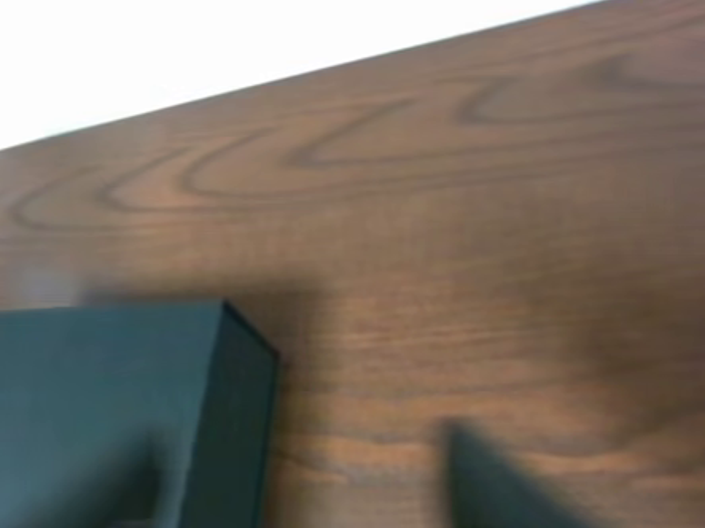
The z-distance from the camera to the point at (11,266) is 451 mm.
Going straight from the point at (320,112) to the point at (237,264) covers 155 mm.
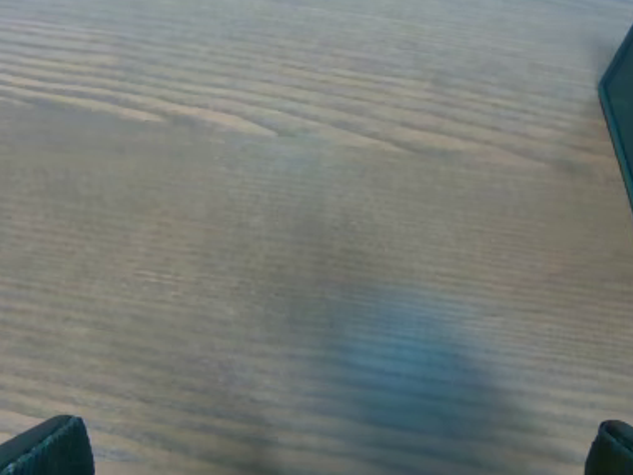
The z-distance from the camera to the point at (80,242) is 249 mm.
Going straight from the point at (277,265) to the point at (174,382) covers 69 mm.
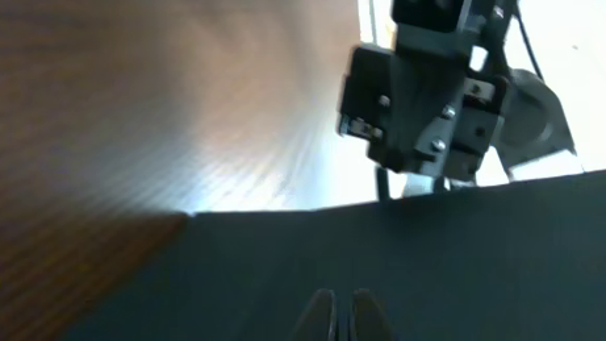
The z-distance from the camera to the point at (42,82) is 188 mm.
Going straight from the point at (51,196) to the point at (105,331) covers 63 mm.
